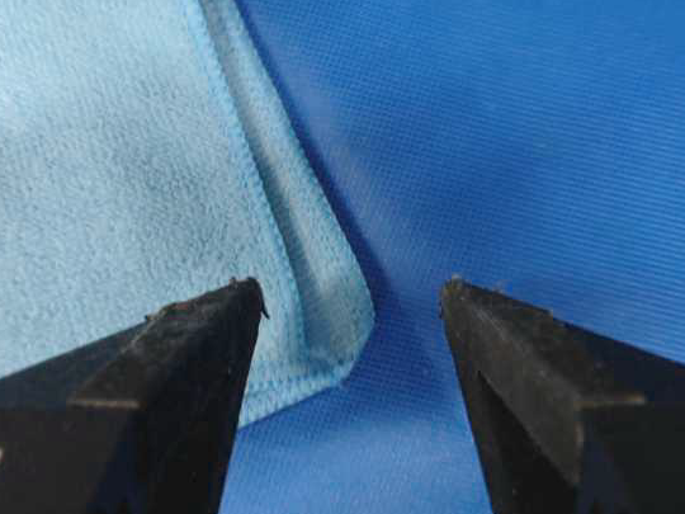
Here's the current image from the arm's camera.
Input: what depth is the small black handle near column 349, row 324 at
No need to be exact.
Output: I can't tell, because I don't see any small black handle.
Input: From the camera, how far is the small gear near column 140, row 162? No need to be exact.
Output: I can't find the small gear in this picture.
